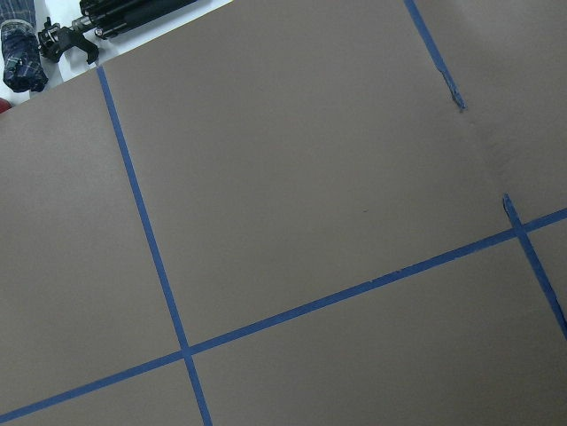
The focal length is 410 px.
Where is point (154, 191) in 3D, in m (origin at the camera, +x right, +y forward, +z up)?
(-0.166, 0.529, 0.031)

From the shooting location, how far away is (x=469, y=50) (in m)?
0.475

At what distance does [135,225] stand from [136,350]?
0.506 feet

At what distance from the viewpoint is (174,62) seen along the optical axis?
0.547m

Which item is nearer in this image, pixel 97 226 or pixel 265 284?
pixel 265 284

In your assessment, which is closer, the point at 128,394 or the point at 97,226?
the point at 128,394

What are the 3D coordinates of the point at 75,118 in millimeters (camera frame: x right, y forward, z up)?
(-286, 566, 133)

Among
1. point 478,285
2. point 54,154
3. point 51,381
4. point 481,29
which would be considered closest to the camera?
point 478,285

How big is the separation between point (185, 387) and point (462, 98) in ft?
1.531

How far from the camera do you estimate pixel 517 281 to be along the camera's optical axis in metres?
0.436

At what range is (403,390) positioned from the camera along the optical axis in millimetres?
445

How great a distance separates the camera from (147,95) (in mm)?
548

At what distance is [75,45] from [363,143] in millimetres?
478

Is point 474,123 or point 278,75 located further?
point 278,75

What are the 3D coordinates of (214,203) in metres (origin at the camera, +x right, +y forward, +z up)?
(-0.086, 0.512, 0.015)

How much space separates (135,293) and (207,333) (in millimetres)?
108

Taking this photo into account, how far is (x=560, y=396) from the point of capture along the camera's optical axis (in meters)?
0.416

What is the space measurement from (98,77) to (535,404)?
2.153 feet

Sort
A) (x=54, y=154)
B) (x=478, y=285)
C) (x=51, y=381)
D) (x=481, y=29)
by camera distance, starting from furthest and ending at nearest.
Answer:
1. (x=54, y=154)
2. (x=51, y=381)
3. (x=481, y=29)
4. (x=478, y=285)

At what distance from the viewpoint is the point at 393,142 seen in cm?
47.9

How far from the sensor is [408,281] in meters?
0.457

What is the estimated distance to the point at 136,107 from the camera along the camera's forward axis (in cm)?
54.9

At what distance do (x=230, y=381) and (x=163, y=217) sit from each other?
0.704 feet
